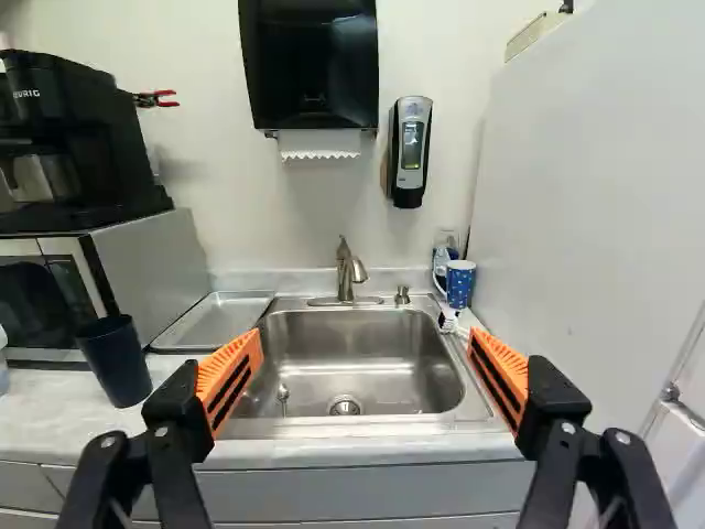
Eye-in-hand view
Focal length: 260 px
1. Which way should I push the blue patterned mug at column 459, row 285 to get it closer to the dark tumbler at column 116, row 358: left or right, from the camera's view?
Left.
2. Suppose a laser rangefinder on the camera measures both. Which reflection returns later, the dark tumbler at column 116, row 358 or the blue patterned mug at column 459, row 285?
The blue patterned mug.
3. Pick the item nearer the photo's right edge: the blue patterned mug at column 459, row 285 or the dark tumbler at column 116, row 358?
The blue patterned mug.
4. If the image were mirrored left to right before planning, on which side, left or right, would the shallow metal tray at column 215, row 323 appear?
Right.
